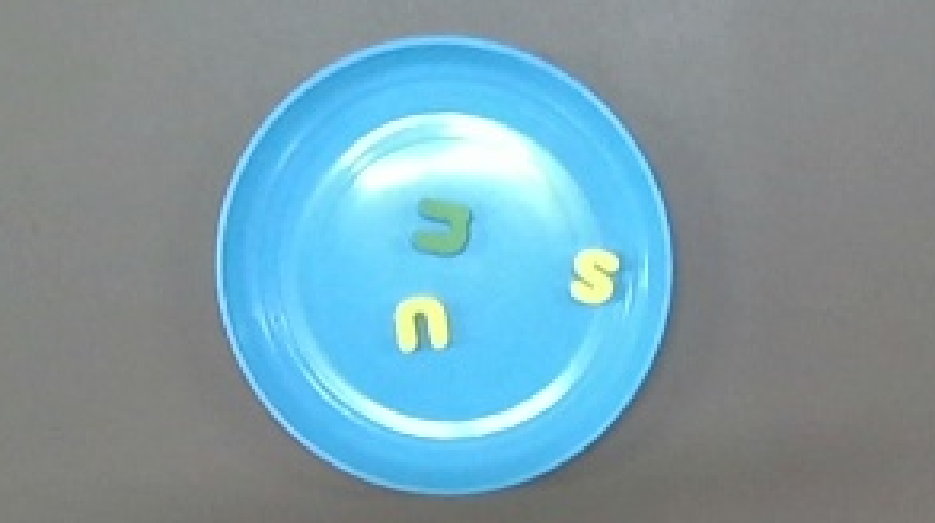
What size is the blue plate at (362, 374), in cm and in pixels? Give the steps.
Actual size: about 19.7 cm
Opposite edges: (445, 39), (445, 495)
Size in the image = 495 - 39 = 456 px
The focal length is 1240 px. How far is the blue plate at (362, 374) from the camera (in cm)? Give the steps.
Distance = focal length * actual size / size in the image = 1240 * 19.7 / 456 = 53.6 cm
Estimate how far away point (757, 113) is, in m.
0.547
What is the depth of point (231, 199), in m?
0.529
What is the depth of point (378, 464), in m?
0.555
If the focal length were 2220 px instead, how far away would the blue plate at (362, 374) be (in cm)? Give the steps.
Distance = focal length * actual size / size in the image = 2220 * 19.7 / 456 = 95.9 cm
